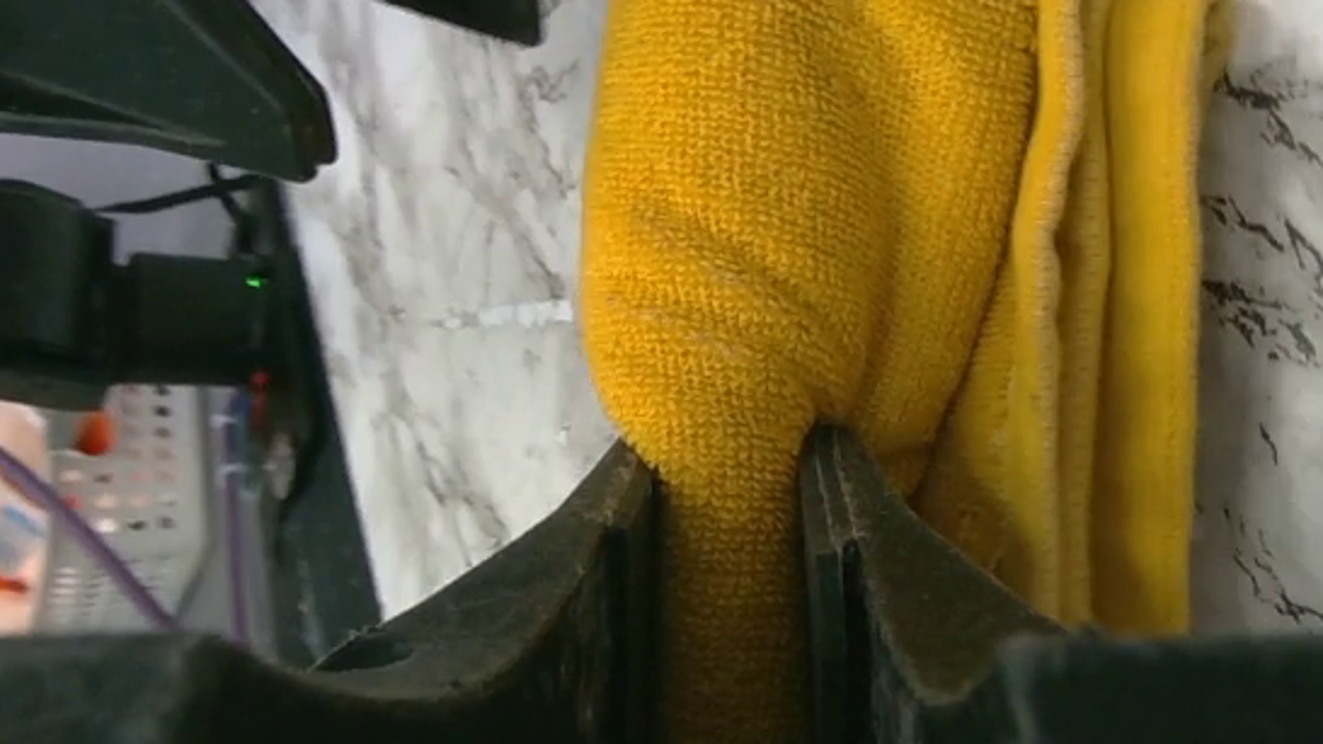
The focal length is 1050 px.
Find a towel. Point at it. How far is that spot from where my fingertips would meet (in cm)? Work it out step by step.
Where the fingertips would meet: pixel (742, 442), depth: about 14.9 cm
Towel: pixel (892, 161), depth: about 13.2 cm
Ahead = object depth - fingertip depth = 13.2 - 14.9 = -1.7 cm
Right of the fingertips: about 2.0 cm
Down from the fingertips: about -3.7 cm
Total distance = sqrt(ahead^2 + right^2 + down^2) = sqrt((-1.7)^2 + 2.0^2 + (-3.7)^2) = 4.5 cm
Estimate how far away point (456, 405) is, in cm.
33.1
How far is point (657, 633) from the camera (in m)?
0.109
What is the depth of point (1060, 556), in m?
0.124
